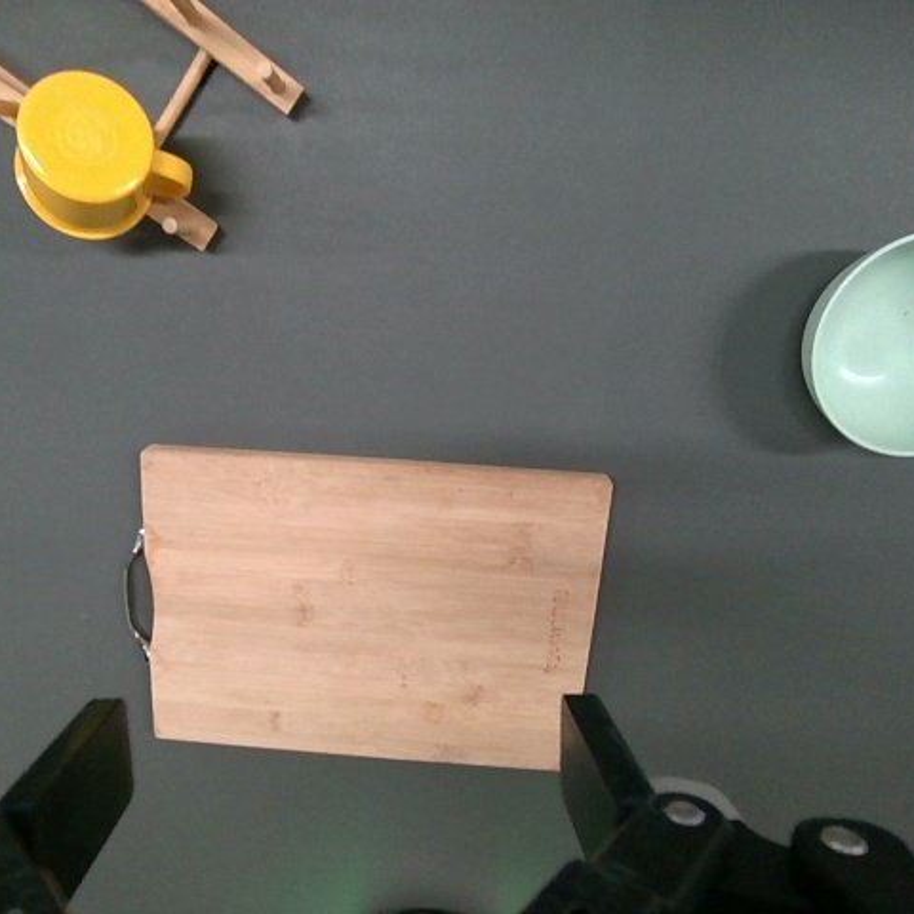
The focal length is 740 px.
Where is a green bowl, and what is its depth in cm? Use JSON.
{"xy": [903, 332], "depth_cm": 47.5}
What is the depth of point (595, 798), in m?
0.124
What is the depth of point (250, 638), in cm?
55.3
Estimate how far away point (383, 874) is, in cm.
62.2
